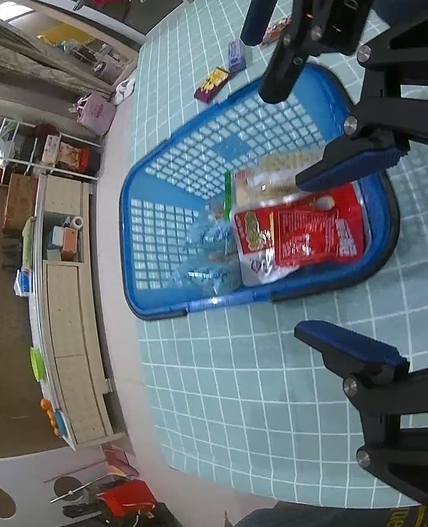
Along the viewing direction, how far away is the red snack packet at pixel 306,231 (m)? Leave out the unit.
0.231
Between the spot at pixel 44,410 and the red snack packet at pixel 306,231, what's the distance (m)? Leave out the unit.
1.809
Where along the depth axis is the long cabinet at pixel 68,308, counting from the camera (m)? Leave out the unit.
1.282
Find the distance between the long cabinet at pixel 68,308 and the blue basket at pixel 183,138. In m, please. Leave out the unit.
1.360
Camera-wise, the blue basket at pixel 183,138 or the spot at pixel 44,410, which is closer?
blue basket at pixel 183,138
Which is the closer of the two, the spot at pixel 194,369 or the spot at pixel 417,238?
spot at pixel 417,238
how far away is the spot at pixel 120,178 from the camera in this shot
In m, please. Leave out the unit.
1.373
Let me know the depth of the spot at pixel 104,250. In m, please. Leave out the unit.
1.416
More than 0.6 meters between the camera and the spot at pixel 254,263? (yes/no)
no
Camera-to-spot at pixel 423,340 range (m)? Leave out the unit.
0.182
